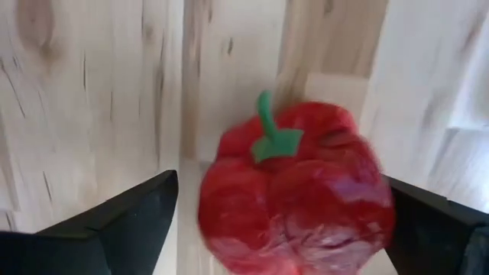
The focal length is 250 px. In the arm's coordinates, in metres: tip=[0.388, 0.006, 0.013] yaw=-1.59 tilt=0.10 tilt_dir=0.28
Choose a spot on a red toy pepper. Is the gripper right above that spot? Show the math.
Red toy pepper: at (298, 192)
Where the gripper would land: (272, 181)
Offset right in the picture ≈ 0.006 m
Offset up in the picture ≈ 0.011 m, after correcting for the viewing angle (in raw pixels, the point is below the landing spot)
Picture right, in the arm's axes = (cos(yaw), sin(yaw)) = (cos(-1.59), sin(-1.59)) = (-0.019, -1.000)
Picture up, in the arm's axes = (-sin(yaw), cos(yaw)) = (1.000, -0.019)
Move = offset right * picture right + offset up * picture up = 0.006 * (-0.019, -1.000) + 0.011 * (1.000, -0.019) = (0.011, -0.006) m
Goal = tip + move = (0.388, 0.006) + (0.011, -0.006) = (0.399, 0.000) m
Length of the move = sqrt(0.011^2 + (-0.006)^2) = 0.013 m
Lined up (within 0.02 m)? 0.013 < 0.02, so yes
